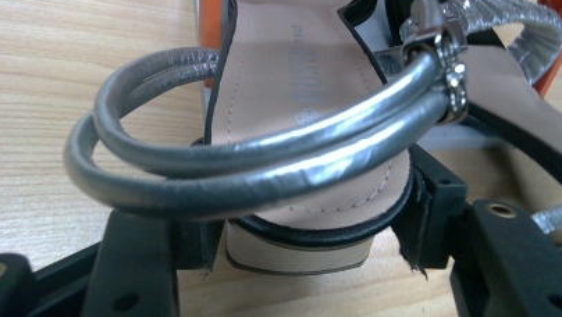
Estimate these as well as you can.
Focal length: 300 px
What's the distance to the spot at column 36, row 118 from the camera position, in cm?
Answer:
around 12.6 cm
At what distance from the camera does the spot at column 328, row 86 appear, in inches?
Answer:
around 3.5 in
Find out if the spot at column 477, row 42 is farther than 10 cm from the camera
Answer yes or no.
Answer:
yes
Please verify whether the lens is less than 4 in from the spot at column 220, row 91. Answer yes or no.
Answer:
yes
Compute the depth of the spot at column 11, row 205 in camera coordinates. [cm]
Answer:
around 10.9 cm
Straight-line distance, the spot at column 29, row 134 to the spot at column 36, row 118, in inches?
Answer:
around 0.3 in
